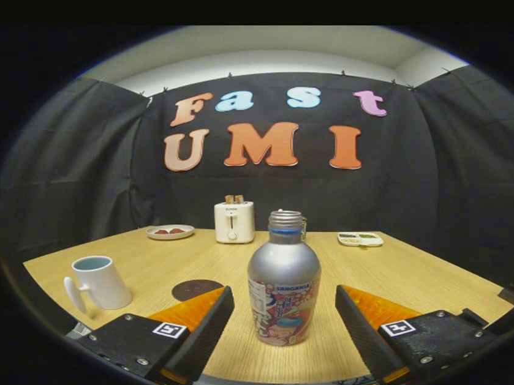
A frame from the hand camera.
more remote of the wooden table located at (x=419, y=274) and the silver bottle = wooden table
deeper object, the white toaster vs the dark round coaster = white toaster
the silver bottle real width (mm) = 69
